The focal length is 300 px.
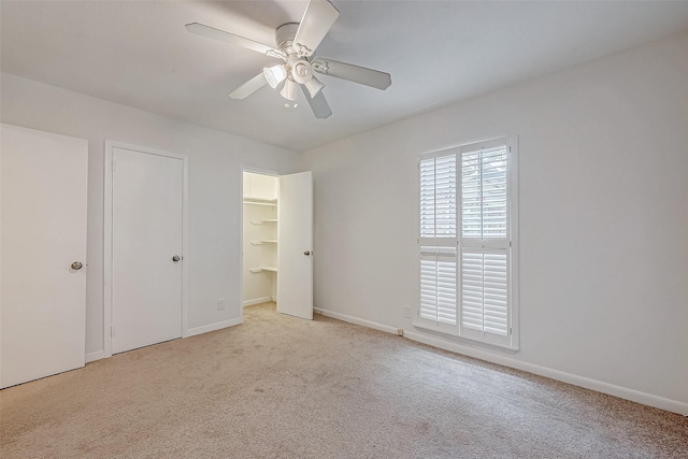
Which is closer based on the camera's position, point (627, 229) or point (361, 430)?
point (361, 430)

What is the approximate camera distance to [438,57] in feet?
7.30

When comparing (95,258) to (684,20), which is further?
(95,258)

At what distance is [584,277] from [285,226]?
351cm

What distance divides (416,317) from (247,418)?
2.01m

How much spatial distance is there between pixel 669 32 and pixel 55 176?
4.69 m

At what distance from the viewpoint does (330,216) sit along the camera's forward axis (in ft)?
14.3

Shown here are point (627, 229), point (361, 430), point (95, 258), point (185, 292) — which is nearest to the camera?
point (361, 430)

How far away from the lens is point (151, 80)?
2.54 metres

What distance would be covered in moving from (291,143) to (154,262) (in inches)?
91.7

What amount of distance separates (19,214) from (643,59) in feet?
15.8

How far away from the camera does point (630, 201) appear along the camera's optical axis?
2.15 m

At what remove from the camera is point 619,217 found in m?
2.19

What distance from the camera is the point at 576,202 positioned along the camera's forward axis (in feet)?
7.76

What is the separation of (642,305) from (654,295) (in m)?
0.10

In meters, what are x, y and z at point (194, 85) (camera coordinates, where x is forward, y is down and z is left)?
(2.62, -1.25, 1.30)

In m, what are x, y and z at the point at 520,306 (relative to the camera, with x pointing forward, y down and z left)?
(2.62, 0.67, -1.53)

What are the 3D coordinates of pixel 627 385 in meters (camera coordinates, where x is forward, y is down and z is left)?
(2.14, 1.11, -2.01)

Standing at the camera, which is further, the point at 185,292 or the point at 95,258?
the point at 185,292

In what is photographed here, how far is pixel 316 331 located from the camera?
3.65 metres

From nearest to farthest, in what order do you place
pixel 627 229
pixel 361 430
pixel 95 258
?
pixel 361 430
pixel 627 229
pixel 95 258

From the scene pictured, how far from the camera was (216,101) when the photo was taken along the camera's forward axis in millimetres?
2947

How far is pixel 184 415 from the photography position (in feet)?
6.45
